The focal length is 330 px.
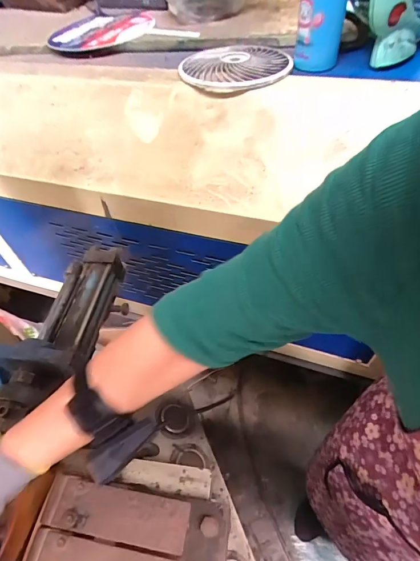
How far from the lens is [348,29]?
558 mm

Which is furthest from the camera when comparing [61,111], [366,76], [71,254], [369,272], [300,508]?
[300,508]

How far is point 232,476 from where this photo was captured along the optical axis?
130.0 centimetres

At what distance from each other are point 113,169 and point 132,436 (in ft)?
1.470

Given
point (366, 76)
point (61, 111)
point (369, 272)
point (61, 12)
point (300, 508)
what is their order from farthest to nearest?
point (300, 508), point (61, 12), point (61, 111), point (366, 76), point (369, 272)

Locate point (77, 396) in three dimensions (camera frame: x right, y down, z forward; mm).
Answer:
(-127, 112, 316)

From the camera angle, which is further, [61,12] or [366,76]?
[61,12]

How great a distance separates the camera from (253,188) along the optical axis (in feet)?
1.671

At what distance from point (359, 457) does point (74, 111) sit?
0.723m

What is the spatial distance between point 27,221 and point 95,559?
2.242 ft

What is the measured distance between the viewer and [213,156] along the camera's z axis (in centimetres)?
52.5

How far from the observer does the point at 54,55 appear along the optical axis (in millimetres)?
668

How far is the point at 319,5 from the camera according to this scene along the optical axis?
1.472ft

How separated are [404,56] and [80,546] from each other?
771 mm

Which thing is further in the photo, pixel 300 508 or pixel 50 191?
pixel 300 508

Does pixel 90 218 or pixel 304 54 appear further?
pixel 90 218

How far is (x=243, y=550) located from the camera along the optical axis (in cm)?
62.2

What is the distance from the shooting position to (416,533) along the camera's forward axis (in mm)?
336

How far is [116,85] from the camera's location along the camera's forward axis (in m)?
0.595

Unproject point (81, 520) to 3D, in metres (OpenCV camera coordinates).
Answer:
(-0.142, 0.265, 0.364)

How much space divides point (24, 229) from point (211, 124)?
55.1cm

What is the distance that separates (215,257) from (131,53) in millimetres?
452

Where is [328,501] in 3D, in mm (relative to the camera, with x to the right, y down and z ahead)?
(230, 430, 639)
